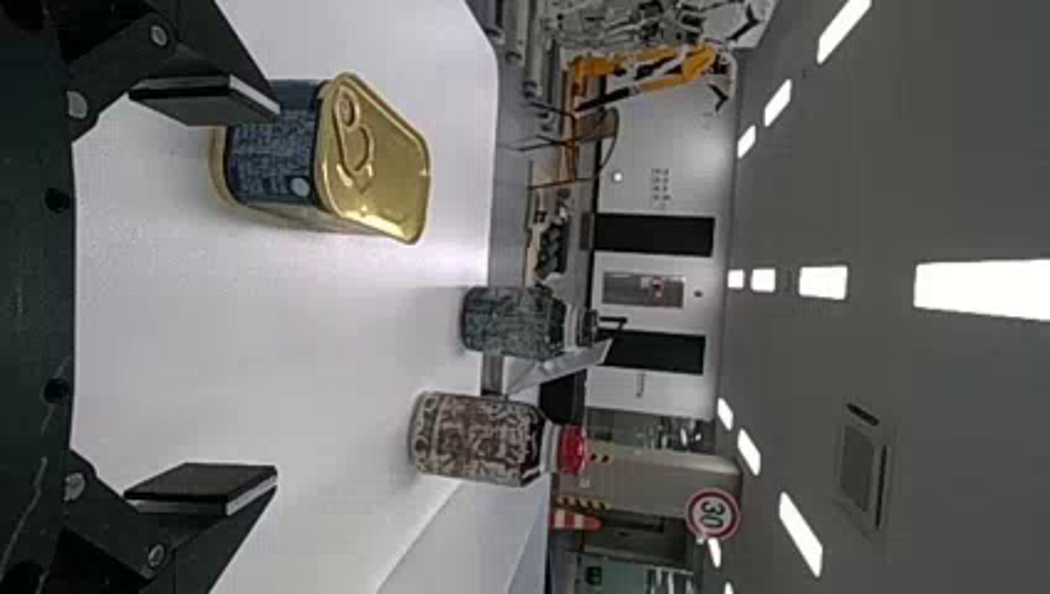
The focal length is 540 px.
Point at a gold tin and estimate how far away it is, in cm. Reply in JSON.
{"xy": [325, 167], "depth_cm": 19.3}
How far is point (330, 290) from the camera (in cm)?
29.0
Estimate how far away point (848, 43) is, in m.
4.71
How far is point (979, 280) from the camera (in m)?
2.71
